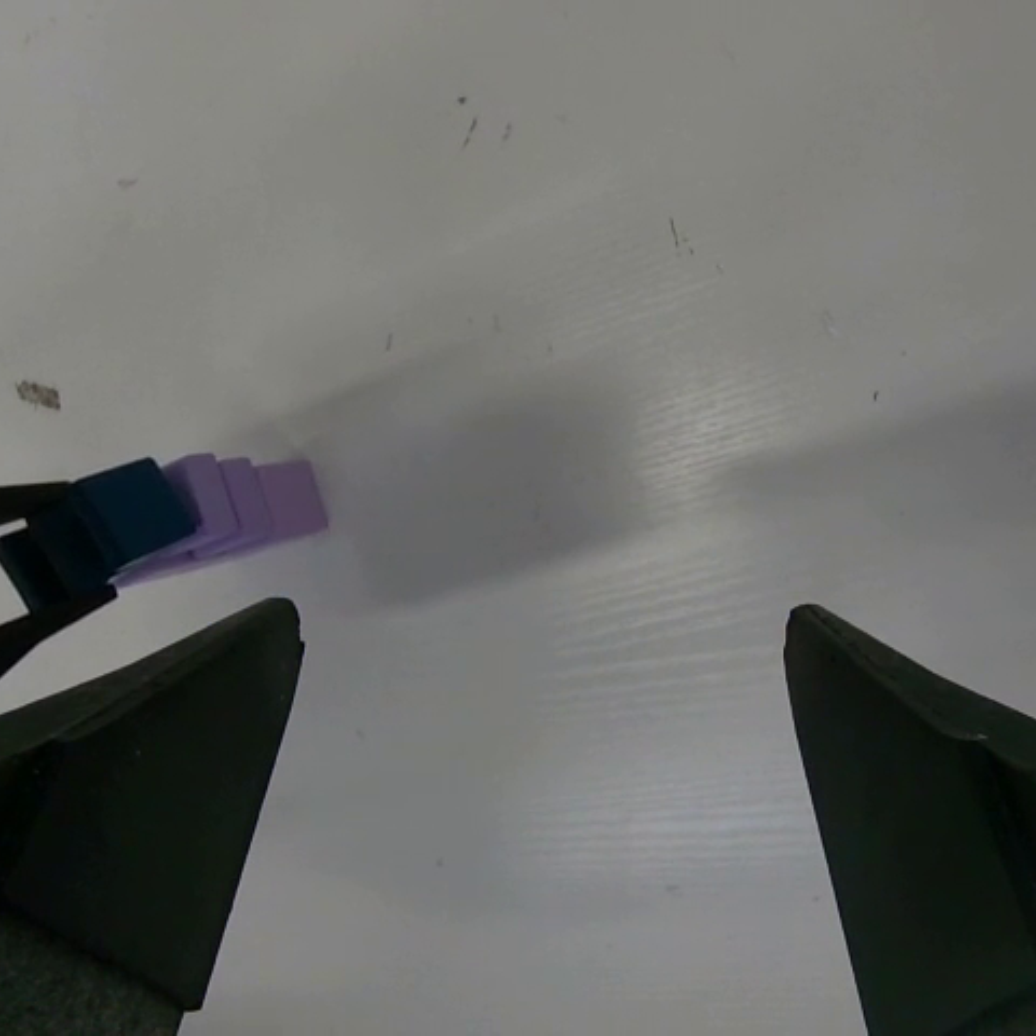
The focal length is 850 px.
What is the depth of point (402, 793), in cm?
35.0
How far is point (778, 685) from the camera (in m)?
0.279
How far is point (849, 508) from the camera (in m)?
0.263
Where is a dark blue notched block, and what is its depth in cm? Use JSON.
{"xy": [128, 506], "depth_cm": 26.9}
